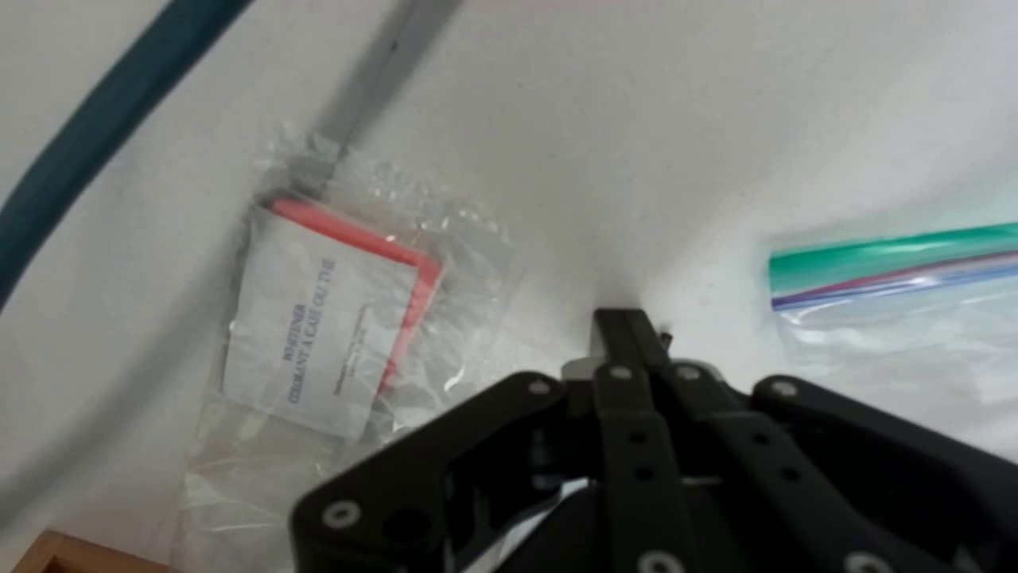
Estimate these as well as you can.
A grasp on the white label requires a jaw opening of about 0.04 m.
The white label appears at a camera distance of 0.15 m.
